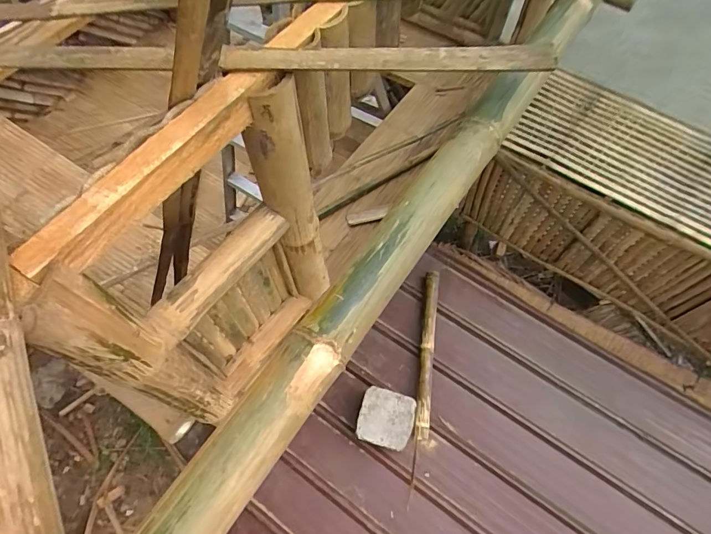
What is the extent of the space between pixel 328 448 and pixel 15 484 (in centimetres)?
187.3

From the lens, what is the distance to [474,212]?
2401 millimetres

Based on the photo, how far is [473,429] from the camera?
2.034m

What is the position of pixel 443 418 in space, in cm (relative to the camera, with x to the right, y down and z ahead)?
(42.7, 73.3, 206.0)

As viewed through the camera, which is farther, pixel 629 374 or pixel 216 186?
pixel 216 186

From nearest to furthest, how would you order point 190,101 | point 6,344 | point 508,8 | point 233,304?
point 6,344, point 190,101, point 233,304, point 508,8

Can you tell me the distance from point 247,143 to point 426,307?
1712 millimetres

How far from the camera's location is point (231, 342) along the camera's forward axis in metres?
1.086

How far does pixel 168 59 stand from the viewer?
0.583m

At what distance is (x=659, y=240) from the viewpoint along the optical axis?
1.725 meters

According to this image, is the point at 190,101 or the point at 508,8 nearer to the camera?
the point at 190,101

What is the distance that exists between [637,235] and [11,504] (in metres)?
2.063

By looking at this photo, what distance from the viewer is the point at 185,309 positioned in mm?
771

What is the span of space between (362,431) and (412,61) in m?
1.711

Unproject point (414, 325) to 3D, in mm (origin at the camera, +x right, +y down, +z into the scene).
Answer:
(322, 322, 2325)

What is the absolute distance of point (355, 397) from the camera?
6.971ft

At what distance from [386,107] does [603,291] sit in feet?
5.038

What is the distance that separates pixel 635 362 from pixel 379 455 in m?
1.366

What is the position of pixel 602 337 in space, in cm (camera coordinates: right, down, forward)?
(128.6, 36.7, 221.4)

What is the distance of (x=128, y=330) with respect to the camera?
2.076ft

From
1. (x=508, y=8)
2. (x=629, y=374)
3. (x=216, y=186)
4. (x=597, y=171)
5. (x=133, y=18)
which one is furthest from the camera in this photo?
(x=216, y=186)

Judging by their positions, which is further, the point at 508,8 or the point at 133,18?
the point at 508,8

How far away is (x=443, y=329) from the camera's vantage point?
2.235 meters
